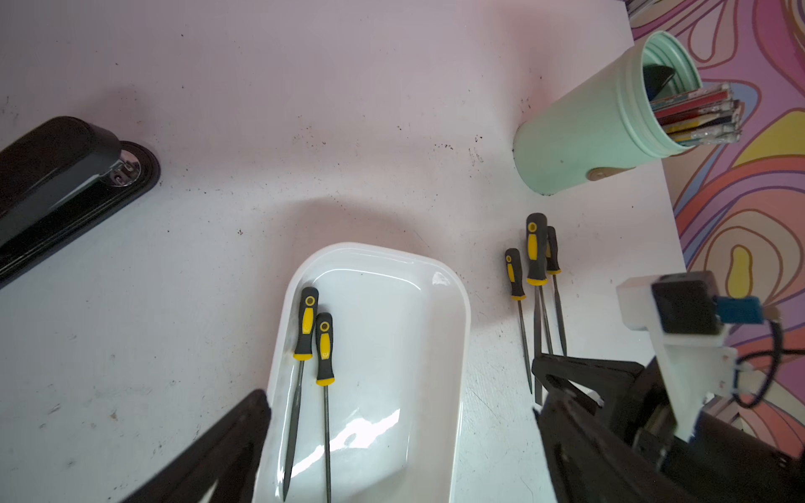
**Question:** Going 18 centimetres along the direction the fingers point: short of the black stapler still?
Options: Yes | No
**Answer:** No

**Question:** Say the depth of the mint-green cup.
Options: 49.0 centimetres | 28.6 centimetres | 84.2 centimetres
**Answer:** 28.6 centimetres

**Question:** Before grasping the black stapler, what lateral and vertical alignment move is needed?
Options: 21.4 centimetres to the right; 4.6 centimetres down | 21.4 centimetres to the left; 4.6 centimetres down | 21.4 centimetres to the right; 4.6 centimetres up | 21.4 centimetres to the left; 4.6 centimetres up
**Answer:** 21.4 centimetres to the left; 4.6 centimetres up

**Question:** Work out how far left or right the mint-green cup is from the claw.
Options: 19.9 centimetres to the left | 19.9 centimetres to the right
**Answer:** 19.9 centimetres to the right

